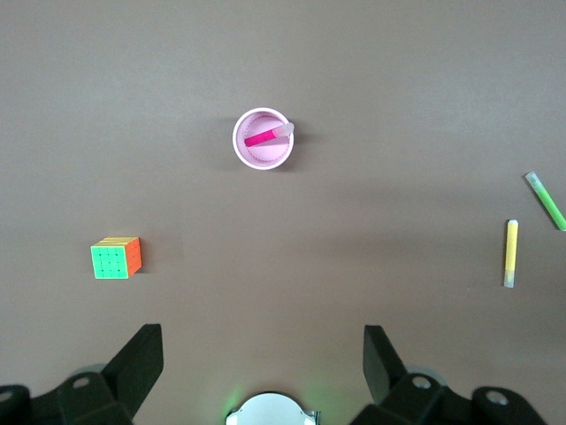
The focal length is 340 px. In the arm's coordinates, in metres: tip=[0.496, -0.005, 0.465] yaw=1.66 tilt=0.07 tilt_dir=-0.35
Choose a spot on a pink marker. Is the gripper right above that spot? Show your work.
Pink marker: at (284, 130)
Spot straight below the gripper: (287, 211)
Error right in the picture: about 0.000 m
Error up in the picture: about 0.134 m
Picture right, in the arm's axes = (cos(yaw), sin(yaw)) = (cos(1.66), sin(1.66)) = (-0.089, 0.996)
Picture up, in the arm's axes = (-sin(yaw), cos(yaw)) = (-0.996, -0.089)
Move = error right * picture right + error up * picture up = 0.000 * (-0.089, 0.996) + 0.134 * (-0.996, -0.089) = (-0.133, -0.012) m
Goal = tip + move = (0.496, -0.005) + (-0.133, -0.012) = (0.363, -0.017) m
Length of the move = sqrt((-0.133)^2 + (-0.012)^2) = 0.134 m
Lined up (within 0.02 m)? 0.134 >= 0.02, so no
